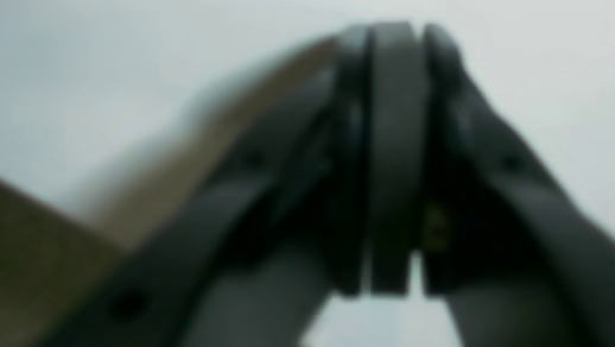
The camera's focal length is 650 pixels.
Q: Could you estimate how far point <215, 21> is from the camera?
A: 10.6 centimetres.
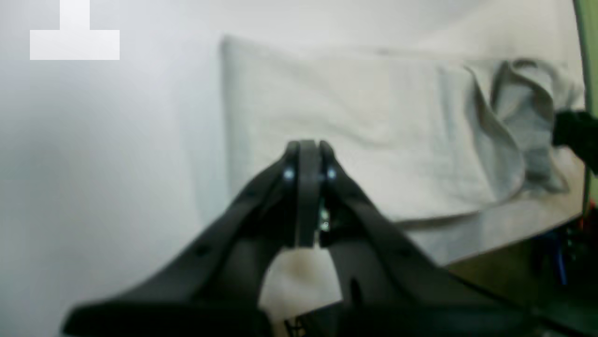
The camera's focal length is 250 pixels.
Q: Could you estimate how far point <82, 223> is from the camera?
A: 16.4 centimetres.
